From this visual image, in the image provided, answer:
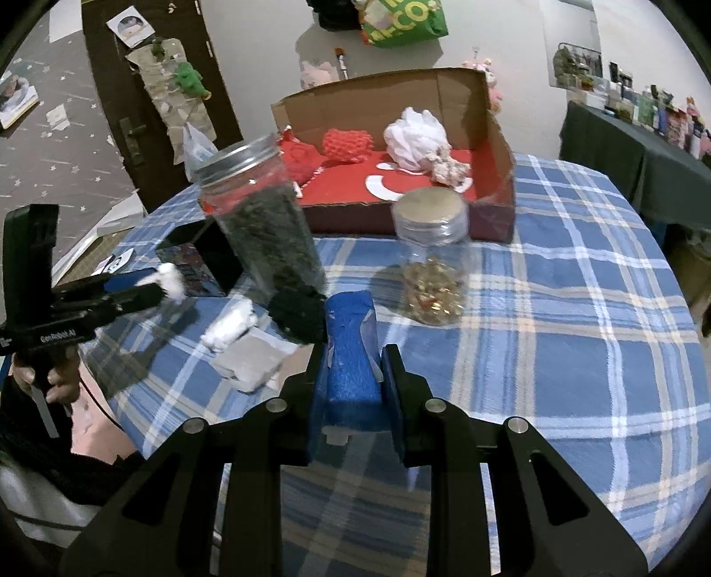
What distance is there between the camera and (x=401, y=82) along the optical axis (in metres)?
0.340

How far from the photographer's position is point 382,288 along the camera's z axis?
0.677 feet

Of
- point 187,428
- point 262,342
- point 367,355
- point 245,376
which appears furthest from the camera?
point 262,342

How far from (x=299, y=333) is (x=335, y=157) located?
13.08 inches

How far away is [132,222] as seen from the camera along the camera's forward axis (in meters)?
0.903

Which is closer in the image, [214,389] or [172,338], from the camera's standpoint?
[214,389]

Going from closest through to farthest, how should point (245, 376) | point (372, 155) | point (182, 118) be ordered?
1. point (245, 376)
2. point (372, 155)
3. point (182, 118)

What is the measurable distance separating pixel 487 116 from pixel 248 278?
386 mm

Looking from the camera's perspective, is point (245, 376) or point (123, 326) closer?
point (245, 376)

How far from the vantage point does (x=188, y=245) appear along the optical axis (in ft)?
0.672

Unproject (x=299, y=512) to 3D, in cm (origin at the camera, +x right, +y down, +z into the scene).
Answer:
(-2.8, 11.8, 10.3)

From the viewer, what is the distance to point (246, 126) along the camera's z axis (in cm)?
144.7

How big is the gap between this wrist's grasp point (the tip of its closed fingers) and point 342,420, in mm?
35

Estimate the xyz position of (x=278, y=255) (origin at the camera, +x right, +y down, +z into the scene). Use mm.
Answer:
(-49, -18, 175)

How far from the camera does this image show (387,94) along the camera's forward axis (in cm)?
36.2

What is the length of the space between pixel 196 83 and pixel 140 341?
1.465 meters

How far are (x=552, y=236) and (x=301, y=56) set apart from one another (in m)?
1.461

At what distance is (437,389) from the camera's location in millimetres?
140

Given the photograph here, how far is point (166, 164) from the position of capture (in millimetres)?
1061

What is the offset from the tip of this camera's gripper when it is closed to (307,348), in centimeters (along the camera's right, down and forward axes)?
(-3.1, 0.5, 4.2)

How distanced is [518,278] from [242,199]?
197mm

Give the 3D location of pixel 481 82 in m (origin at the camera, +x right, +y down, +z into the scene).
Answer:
(0.186, -0.291, 0.286)

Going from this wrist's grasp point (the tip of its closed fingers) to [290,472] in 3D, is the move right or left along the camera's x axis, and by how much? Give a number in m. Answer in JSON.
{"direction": "left", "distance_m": 0.035}

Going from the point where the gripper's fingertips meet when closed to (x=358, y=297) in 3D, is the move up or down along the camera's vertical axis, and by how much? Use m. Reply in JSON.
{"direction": "up", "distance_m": 0.029}

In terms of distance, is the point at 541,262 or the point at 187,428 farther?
the point at 541,262

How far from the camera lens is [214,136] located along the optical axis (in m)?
1.284

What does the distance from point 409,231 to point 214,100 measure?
174.4 cm
